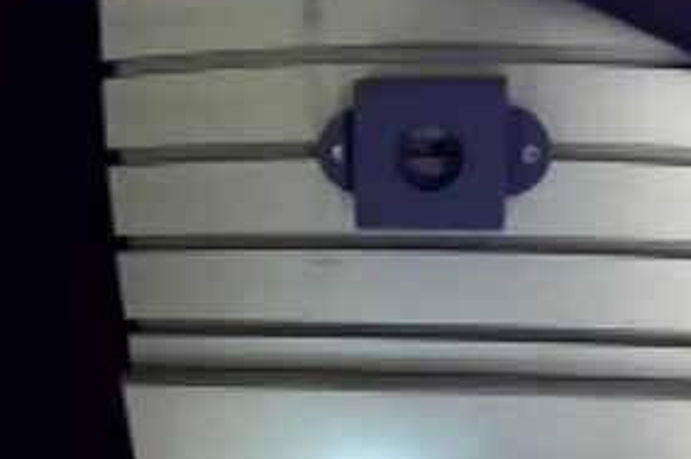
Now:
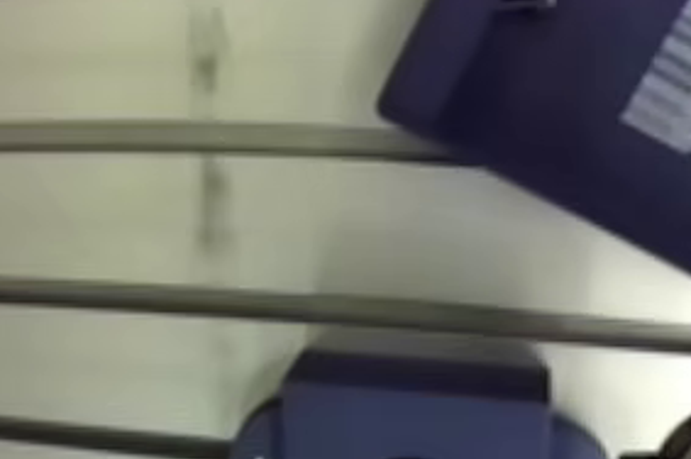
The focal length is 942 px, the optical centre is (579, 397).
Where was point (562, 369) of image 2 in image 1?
[515, 78]
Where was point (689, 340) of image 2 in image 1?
[594, 57]
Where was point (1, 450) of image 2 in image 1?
[164, 170]
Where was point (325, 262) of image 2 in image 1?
[377, 25]
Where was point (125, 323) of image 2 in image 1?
[255, 74]
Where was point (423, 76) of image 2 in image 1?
out of view
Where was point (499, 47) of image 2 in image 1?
out of view
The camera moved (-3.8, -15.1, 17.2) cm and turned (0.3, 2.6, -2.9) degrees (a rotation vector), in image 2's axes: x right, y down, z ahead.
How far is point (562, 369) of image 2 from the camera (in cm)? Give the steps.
In image 1: (515, 78)
Lens distortion: too large to triangulate
Depth ≈ 27.7 cm
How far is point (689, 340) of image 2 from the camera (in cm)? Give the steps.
In image 1: (594, 57)
Lens distortion: too large to triangulate
Depth ≈ 28.1 cm
